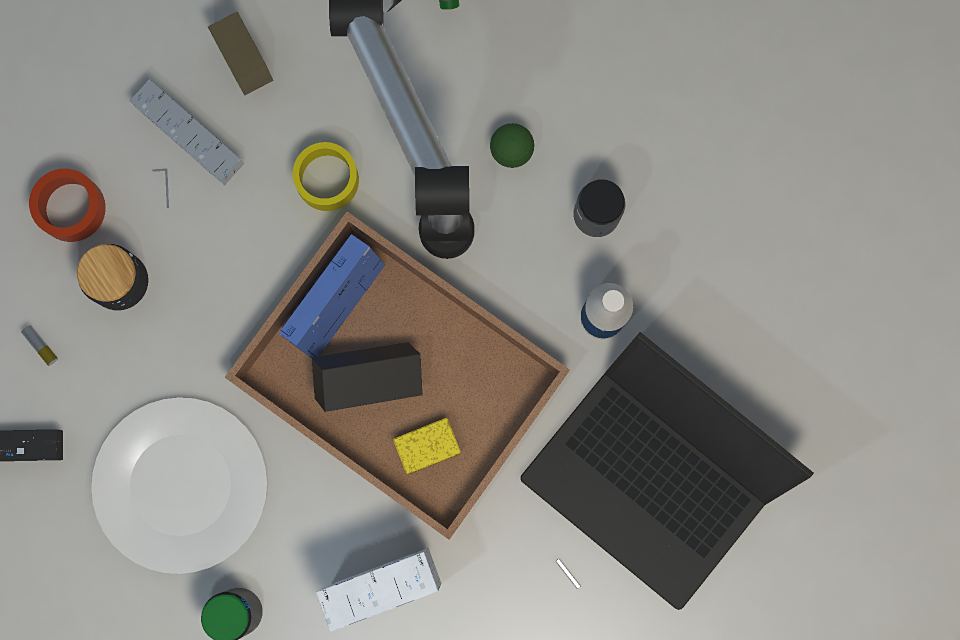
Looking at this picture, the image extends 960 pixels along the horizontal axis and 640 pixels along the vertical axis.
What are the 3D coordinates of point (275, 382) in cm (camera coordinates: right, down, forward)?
(-30.5, 9.3, 237.1)

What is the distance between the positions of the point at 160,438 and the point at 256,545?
0.21 metres

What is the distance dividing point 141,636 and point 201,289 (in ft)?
1.70

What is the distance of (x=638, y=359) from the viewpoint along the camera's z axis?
2247 millimetres

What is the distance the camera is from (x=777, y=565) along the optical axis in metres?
2.35

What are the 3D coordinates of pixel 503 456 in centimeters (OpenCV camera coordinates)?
(3.4, 19.6, 228.8)

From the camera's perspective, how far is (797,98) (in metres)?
2.43

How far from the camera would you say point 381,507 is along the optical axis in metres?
2.35

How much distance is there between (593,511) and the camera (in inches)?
92.20

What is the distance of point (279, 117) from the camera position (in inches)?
95.36

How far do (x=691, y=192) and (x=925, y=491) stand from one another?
1.852ft

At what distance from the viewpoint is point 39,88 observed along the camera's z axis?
7.958 feet

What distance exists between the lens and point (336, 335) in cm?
238.0

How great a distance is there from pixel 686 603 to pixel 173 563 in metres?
0.75
